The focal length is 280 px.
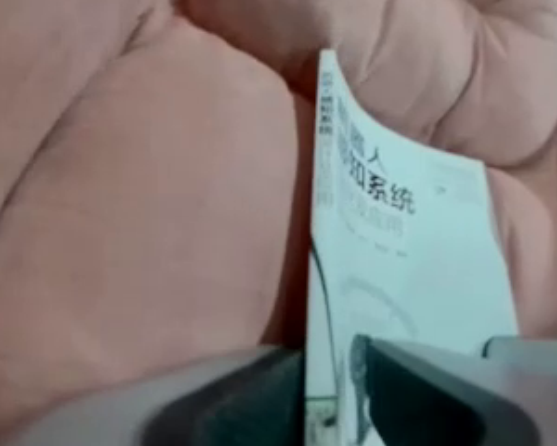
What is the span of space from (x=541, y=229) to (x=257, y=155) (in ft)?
0.76

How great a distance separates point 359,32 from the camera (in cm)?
14.7

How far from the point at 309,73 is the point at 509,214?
185mm

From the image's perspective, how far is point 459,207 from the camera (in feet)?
0.62

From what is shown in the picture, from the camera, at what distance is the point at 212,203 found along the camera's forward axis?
9.3 cm

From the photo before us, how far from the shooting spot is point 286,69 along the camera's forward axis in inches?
6.00

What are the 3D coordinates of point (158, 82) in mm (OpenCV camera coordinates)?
(-44, -49, 91)

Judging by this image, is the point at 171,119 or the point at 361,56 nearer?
the point at 171,119

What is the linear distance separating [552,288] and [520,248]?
0.04 metres

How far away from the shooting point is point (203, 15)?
4.92 inches

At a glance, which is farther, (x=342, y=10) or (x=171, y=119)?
(x=342, y=10)

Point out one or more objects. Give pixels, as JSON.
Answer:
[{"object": "book", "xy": [407, 223]}]

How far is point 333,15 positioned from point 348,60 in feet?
0.10

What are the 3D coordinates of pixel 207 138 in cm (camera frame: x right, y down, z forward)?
(-2.6, -3.0, 9.7)

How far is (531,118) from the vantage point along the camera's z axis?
17.4 cm

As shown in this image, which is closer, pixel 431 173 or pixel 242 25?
pixel 242 25

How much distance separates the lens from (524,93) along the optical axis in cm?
16.8

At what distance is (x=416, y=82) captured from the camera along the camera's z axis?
174 mm
